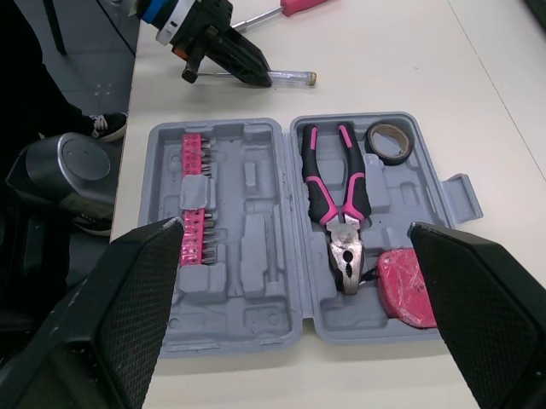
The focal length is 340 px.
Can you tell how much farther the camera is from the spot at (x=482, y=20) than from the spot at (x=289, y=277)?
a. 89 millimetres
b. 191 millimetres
b
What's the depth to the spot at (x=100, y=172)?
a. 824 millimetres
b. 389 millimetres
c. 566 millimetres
b
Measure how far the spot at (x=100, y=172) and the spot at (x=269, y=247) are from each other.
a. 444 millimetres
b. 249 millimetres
b
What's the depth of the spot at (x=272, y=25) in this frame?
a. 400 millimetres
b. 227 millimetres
a
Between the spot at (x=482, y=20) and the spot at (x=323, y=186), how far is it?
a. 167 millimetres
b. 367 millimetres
b
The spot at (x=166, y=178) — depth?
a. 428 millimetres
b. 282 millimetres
b
